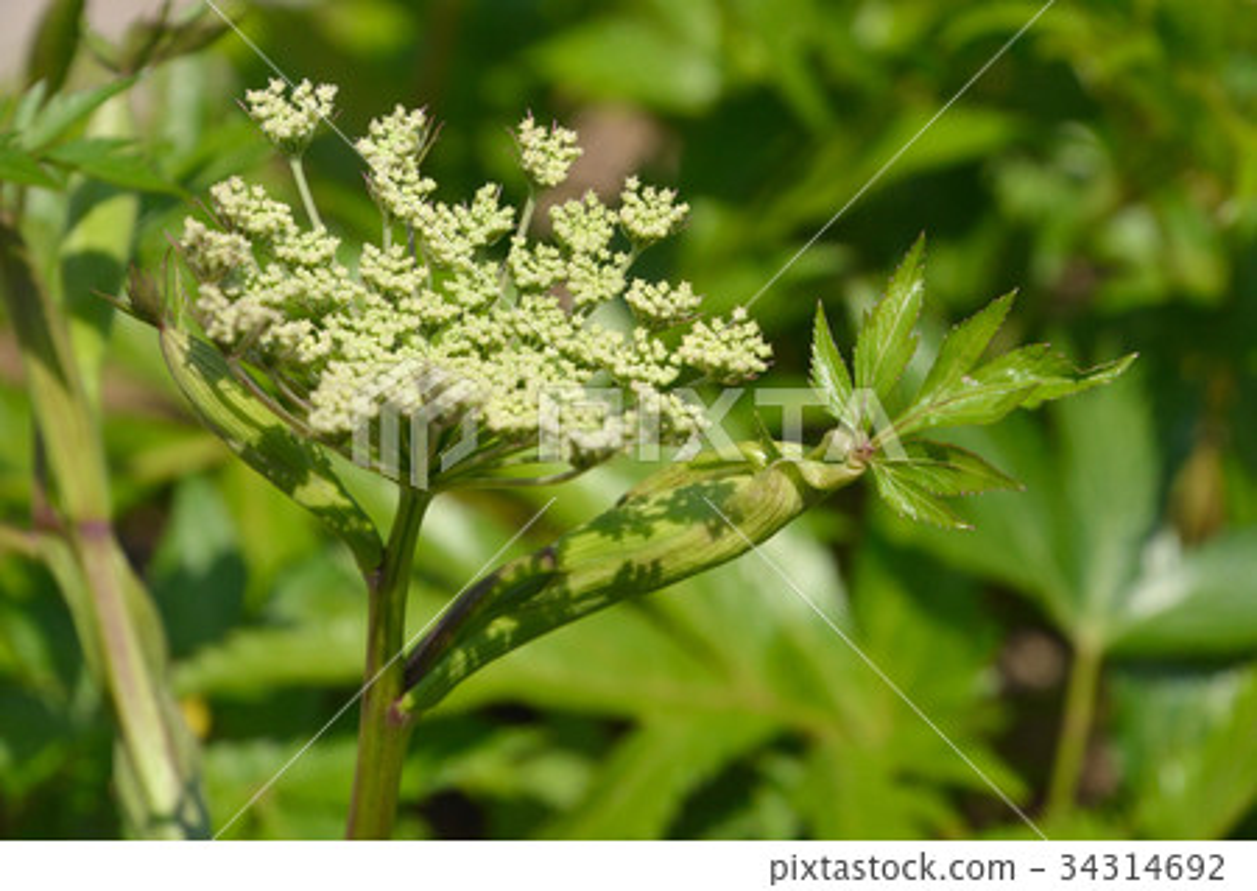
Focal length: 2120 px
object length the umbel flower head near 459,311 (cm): 10.3
